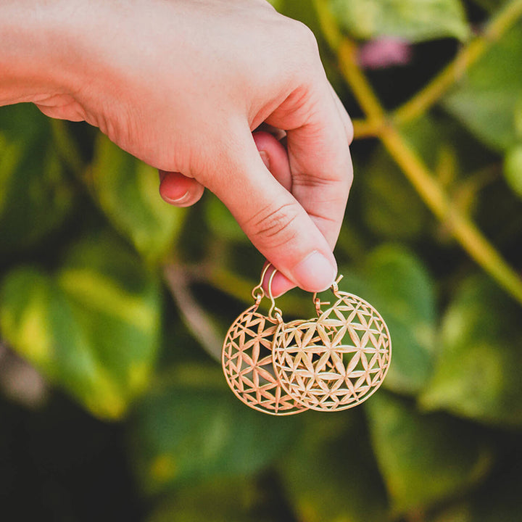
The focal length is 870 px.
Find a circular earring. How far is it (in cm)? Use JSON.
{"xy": [256, 358], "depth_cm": 30.3}
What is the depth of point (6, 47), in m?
0.26
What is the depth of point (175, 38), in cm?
26.5
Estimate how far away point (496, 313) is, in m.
0.43
